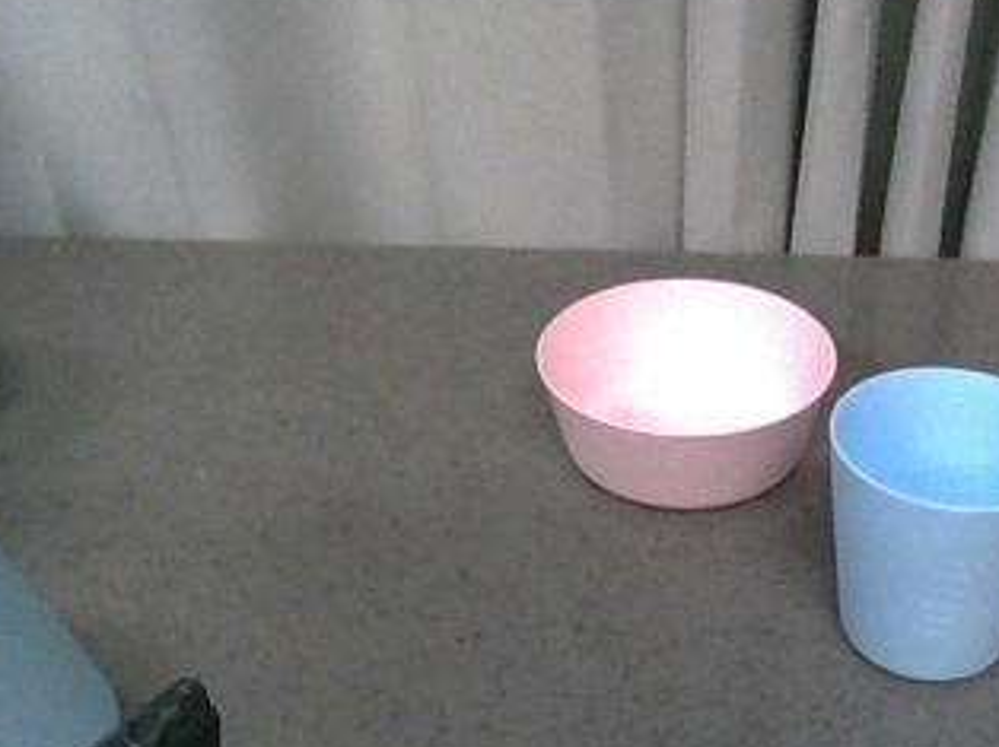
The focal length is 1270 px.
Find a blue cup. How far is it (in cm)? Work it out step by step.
Location: (956, 459)
Edges: (956, 370), (956, 678)
Size in the image = 678 − 370 = 308 px
Physical size ≈ 10.2 cm
Distance = focal length × physical size ÷ size in the image = 1270 × 10.2 ÷ 308 = 42.1 cm
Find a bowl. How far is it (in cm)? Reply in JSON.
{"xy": [685, 386], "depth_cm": 55.9}
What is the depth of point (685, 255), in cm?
69.7
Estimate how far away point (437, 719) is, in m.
0.406
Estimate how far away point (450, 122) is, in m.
0.671
